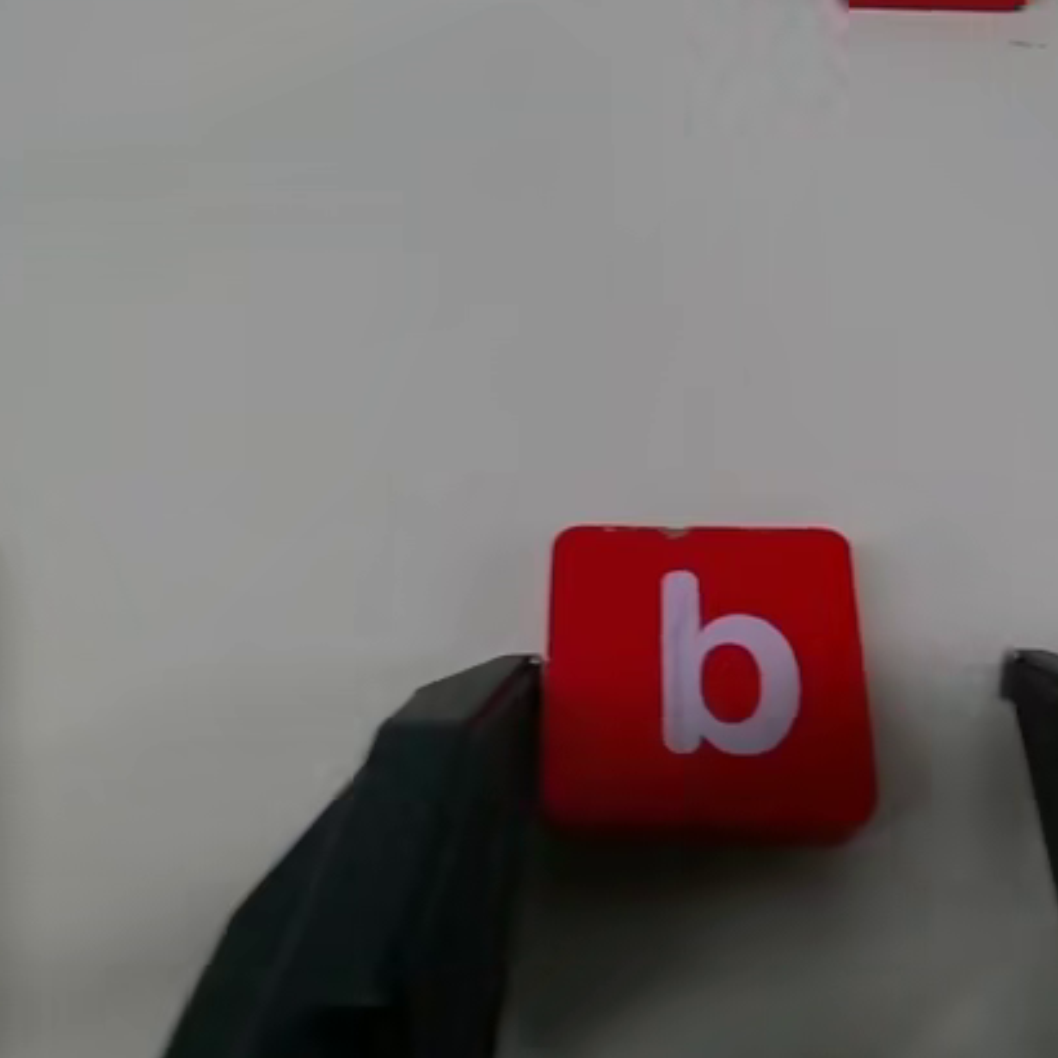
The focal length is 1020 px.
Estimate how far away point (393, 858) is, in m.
0.07
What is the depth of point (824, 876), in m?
0.10
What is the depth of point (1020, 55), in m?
0.17
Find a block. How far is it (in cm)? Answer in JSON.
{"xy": [703, 646], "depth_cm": 9.8}
